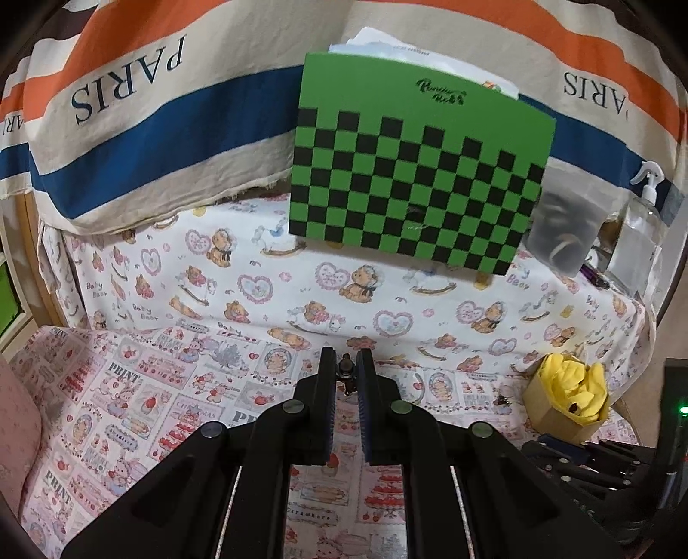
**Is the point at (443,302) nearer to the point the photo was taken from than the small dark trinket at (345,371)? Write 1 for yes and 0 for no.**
0

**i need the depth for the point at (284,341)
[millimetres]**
288 mm.

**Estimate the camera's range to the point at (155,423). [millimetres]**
169 mm.

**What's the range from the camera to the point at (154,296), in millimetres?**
262 mm.

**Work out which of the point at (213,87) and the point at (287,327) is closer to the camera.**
The point at (213,87).

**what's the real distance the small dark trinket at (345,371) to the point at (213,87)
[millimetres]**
227 mm.

